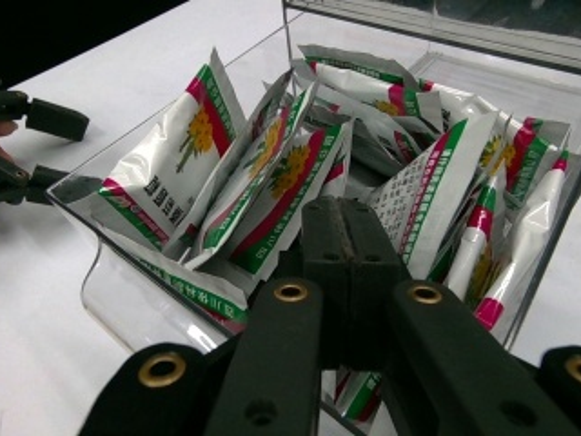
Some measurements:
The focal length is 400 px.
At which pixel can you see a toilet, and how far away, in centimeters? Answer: not in this picture
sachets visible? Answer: yes
